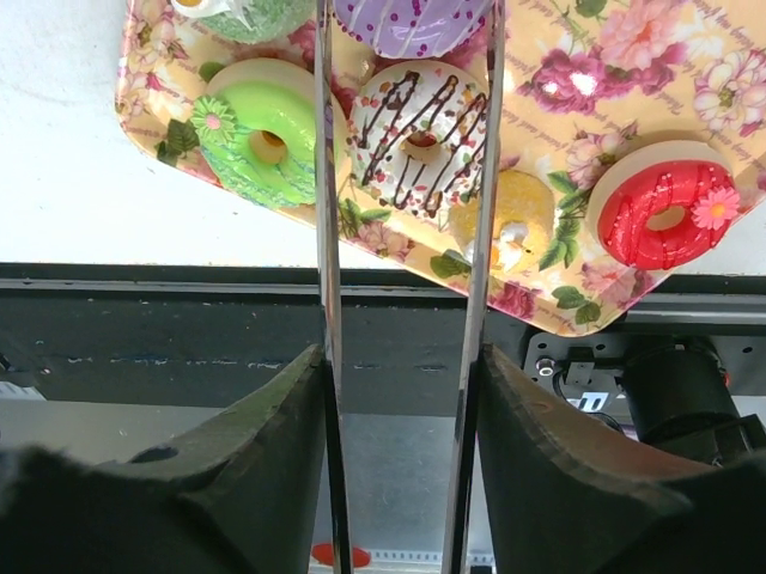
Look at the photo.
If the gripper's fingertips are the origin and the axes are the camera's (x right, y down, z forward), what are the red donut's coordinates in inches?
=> [4.7, -2.4, 3.4]
